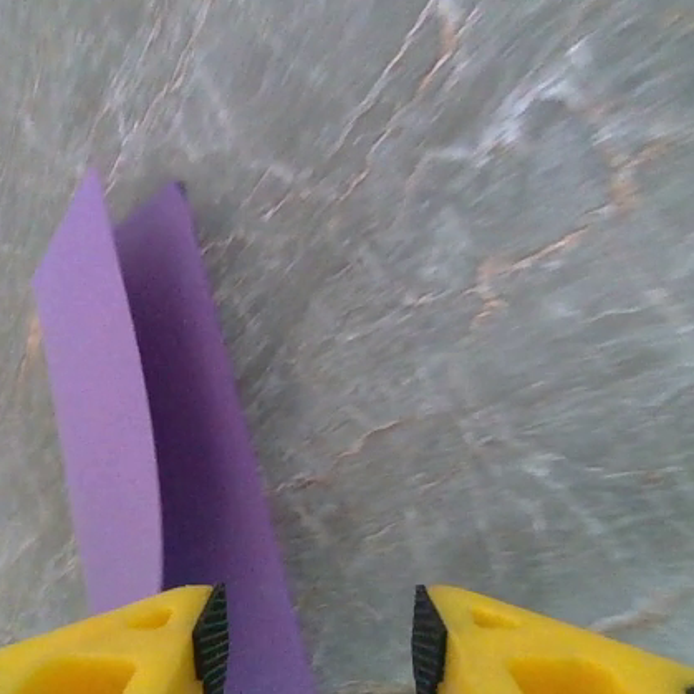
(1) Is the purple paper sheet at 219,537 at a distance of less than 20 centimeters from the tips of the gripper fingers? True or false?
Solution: True.
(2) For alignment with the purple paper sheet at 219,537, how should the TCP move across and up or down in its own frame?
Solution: Left: 3.0 centimeters, down: 5.5 centimeters.
